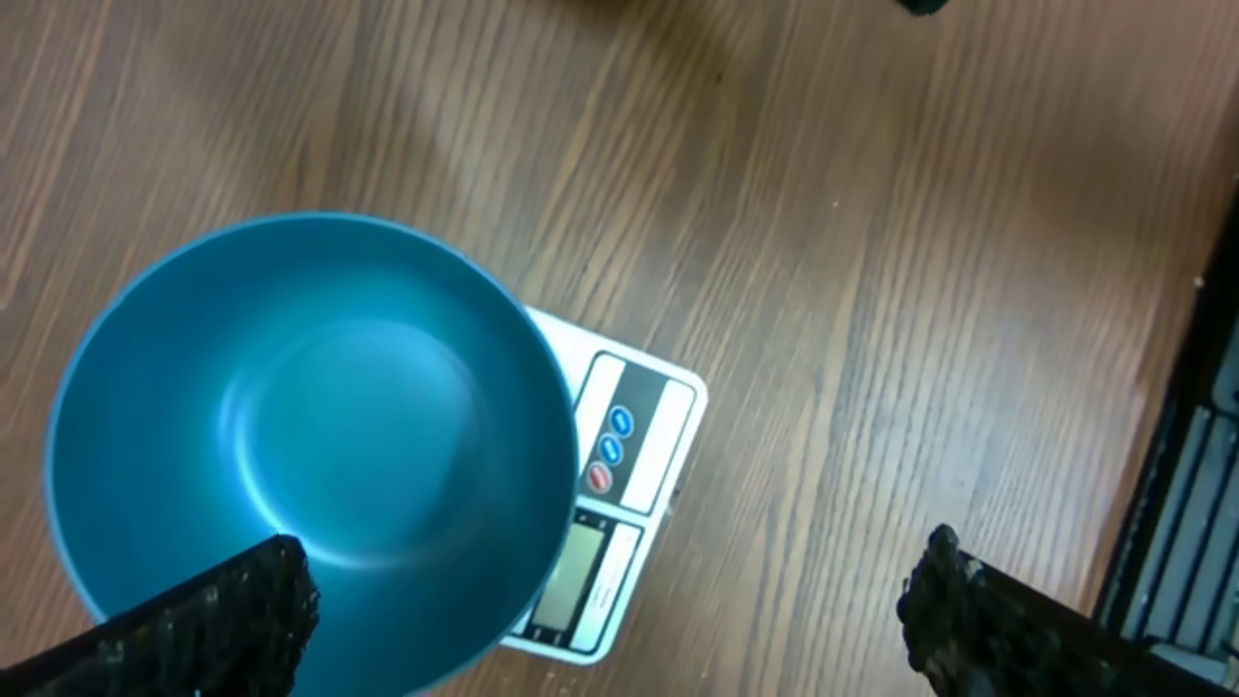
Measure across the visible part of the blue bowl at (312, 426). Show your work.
Actual size ≈ 16.6 cm
Opposite edges: (76, 355), (561, 544)
Apparent size = √((561 - 76)² + (544 - 355)²) = 521 px
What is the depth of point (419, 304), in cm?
25.8
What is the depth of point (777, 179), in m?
0.33
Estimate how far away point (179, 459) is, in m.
0.24
